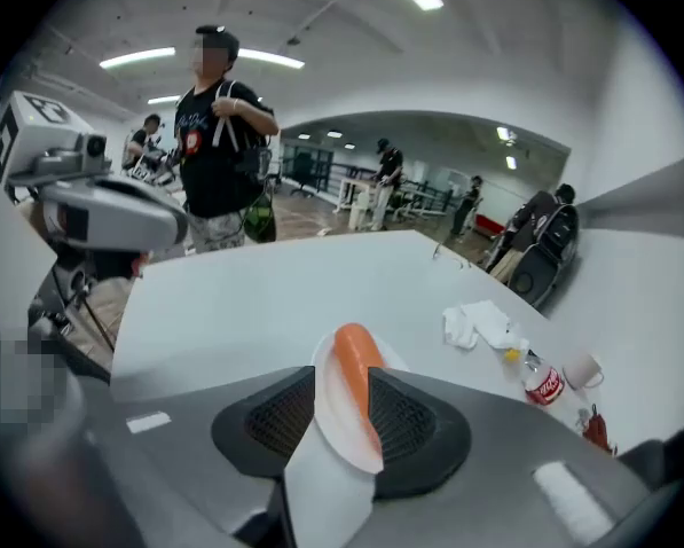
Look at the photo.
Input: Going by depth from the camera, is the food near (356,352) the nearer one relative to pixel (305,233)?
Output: Yes
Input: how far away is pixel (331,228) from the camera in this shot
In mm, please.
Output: 2750 mm
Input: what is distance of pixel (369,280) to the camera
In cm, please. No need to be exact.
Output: 38 cm
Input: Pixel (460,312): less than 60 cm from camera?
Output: Yes
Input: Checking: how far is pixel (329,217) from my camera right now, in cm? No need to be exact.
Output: 319 cm
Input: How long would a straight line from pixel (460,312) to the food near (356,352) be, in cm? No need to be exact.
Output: 27 cm
